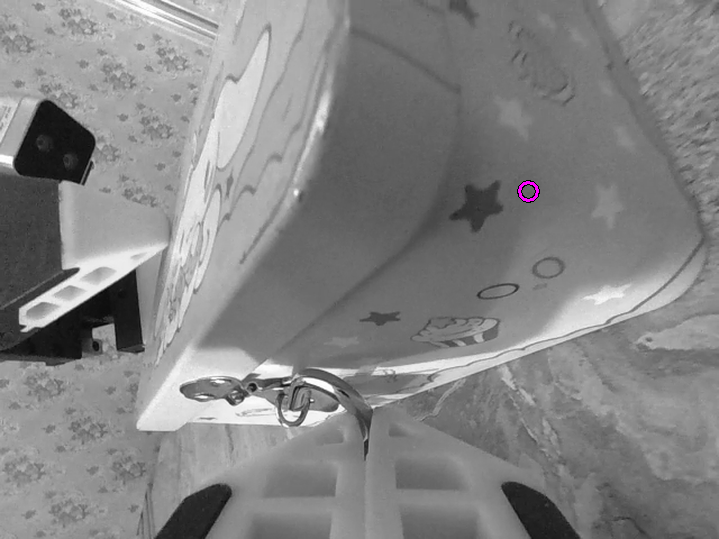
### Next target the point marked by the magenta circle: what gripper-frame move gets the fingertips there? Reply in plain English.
2.0cm to the right, 5.8cm up and 1.4cm back in the hand's frame.

